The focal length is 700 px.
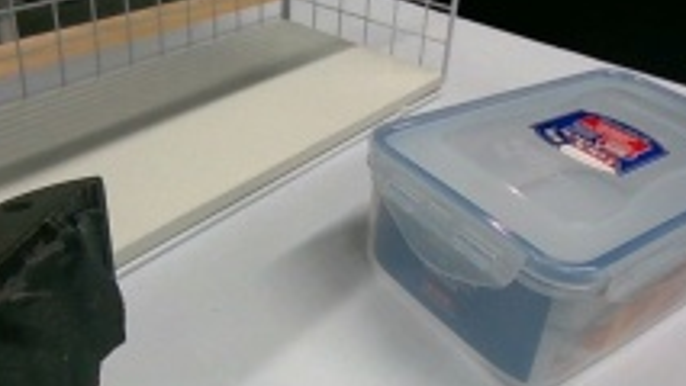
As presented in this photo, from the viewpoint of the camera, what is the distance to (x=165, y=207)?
0.344m

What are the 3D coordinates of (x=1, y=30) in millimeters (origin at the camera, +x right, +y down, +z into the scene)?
(-221, -106, 467)

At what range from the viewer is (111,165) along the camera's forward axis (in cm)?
37.1

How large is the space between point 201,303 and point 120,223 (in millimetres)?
58

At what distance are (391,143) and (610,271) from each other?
10.5 cm

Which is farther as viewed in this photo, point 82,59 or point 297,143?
point 82,59

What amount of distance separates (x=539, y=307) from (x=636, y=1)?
55.5 cm

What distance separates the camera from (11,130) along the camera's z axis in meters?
0.397

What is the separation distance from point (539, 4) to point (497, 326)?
579 mm

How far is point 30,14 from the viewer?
48.2 centimetres

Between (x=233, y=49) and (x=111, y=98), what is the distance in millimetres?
112

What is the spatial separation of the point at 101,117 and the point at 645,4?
0.546 meters

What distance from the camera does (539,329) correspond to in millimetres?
255

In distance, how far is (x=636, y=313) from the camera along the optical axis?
0.285m

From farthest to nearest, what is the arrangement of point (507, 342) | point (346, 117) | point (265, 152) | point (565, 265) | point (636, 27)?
point (636, 27), point (346, 117), point (265, 152), point (507, 342), point (565, 265)

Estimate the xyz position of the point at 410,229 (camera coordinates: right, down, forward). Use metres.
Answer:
(0.029, 0.016, 0.297)

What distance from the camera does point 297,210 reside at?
373mm

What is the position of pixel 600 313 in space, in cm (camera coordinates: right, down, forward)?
(9.7, 4.5, 25.8)

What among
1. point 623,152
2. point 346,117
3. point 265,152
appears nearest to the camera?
point 623,152

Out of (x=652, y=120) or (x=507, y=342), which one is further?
(x=652, y=120)

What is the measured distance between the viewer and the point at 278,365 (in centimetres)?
28.0

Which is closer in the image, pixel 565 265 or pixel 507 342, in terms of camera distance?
pixel 565 265

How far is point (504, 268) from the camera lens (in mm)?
255
